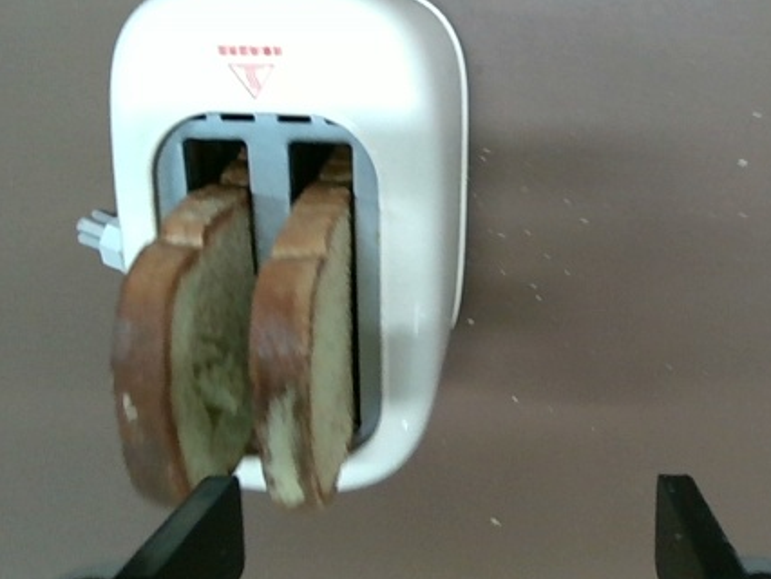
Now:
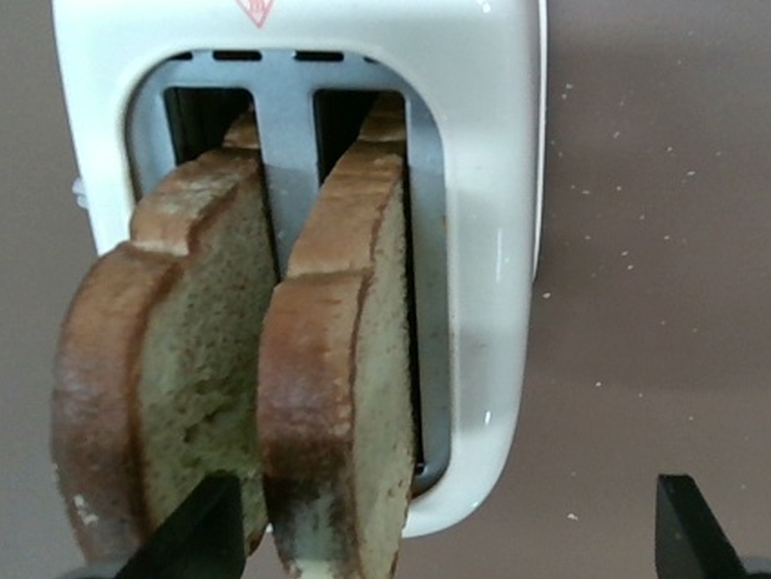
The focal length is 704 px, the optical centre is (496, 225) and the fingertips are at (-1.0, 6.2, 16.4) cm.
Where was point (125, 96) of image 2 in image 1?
[157, 143]
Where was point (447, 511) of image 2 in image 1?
[376, 464]
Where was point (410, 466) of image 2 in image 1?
[350, 422]
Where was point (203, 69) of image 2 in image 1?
[212, 126]
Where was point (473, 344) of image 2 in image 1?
[398, 336]
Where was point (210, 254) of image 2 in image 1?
[216, 249]
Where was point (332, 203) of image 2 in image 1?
[300, 215]
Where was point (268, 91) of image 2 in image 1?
[258, 142]
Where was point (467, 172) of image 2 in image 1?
[396, 201]
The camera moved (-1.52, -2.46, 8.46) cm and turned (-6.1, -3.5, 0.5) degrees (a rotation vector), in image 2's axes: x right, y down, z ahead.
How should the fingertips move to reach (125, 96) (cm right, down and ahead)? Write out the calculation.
Match in image 1: (157, 143)
Lens distortion: small
With the camera's turn undone = (157, 143) rotated by (6.1, 3.5, -0.5) degrees = (202, 72)
Parallax in x = 202 - 125 = 77 px
Pixels from centre = 202 - 496 = -294 px
Depth = (focal length · move right - pixels from centre · move ahead) / parallax = (704 · (-1.52) - (-294) · 8.46) / 77 = (-1070.08 - (-2487.24)) / 77 = 1417.16 / 77 = 18.4 cm
Right of the camera = (x - centre x) · depth / focal length = (125 - 496) · 18.4 / 704 = -9.7 cm
Down from the camera = (y - centre y) · depth / focal length = (96 - 225) · 18.4 / 704 = -3.4 cm
From the fingertips = (right, down, depth) - fingertips = (-9.7, -3.4, 18.4) - (-1.0, 6.2, 16.4) = (-8.7, -9.6, 2.0) cm
Between the fingers? no
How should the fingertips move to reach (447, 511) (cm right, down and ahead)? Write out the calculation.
Match in image 1: (376, 464)
Lens distortion: small
With the camera's turn undone = (376, 464) rotated by (6.1, 3.5, -0.5) degrees = (424, 382)
Parallax in y = 382 - 511 = -129 px
Pixels from centre = 382 - 225 = 157 px
Depth = (focal length · move down - pixels from centre · move ahead) / parallax = (704 · (-2.46) - 157 · 8.46) / (-129) = (-1731.84 - 1328.22) / (-129) = -3060.06 / (-129) = 23.7 cm
Right of the camera = (x - centre x) · depth / focal length = (447 - 496) · 23.7 / 704 = -1.6 cm
Down from the camera = (y - centre y) · depth / focal length = (511 - 225) · 23.7 / 704 = 9.6 cm
From the fingertips = (right, down, depth) - fingertips = (-1.6, 9.6, 23.7) - (-1.0, 6.2, 16.4) = (-0.6, 3.4, 7.3) cm
Between the fingers? no
